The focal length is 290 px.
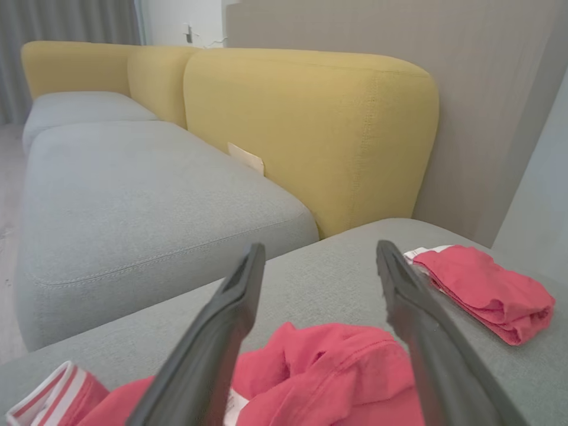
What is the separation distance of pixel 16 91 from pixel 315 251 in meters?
3.512

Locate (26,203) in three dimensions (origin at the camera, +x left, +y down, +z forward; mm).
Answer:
(559, -19, 675)

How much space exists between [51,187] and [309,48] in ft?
3.099

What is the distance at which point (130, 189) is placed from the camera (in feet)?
2.199

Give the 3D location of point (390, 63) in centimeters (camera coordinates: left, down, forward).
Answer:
(-23.3, -33.0, 61.8)

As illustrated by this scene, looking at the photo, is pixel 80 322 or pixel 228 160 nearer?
pixel 80 322

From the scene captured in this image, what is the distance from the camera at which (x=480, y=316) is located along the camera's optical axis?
1.015 feet

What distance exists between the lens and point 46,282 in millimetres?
453

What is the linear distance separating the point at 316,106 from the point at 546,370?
633 mm

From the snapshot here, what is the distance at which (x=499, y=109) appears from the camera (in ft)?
2.050

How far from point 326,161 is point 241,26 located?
1.182m

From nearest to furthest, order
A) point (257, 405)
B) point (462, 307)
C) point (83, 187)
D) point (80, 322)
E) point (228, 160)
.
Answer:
1. point (257, 405)
2. point (462, 307)
3. point (80, 322)
4. point (83, 187)
5. point (228, 160)

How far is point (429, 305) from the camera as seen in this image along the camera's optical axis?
2.65 inches

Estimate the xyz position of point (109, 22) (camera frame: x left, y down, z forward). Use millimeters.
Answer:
(1654, -1822, 2940)

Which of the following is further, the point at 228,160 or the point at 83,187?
the point at 228,160

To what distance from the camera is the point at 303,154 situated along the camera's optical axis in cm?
75.9

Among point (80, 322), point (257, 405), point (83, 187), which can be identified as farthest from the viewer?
point (83, 187)

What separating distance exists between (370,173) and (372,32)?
1.707 feet

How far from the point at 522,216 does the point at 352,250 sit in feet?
2.334

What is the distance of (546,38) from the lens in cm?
52.8

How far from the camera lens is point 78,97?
1.945 m

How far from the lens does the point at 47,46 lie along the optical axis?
6.997ft

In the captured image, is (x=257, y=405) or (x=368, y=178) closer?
(x=257, y=405)
